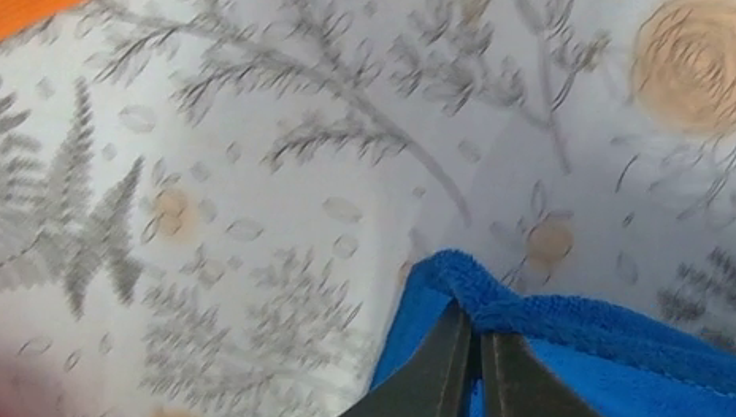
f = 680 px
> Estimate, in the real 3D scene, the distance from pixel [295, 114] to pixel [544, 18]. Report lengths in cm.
Approximately 7.6 cm.
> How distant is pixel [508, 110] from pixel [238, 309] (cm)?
Approximately 10.7 cm.
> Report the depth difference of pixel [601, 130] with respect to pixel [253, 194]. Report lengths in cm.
Approximately -3.2 cm.
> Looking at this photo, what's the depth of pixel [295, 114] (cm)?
Approximately 20.6 cm.
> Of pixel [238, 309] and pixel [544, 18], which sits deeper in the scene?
Pixel [238, 309].
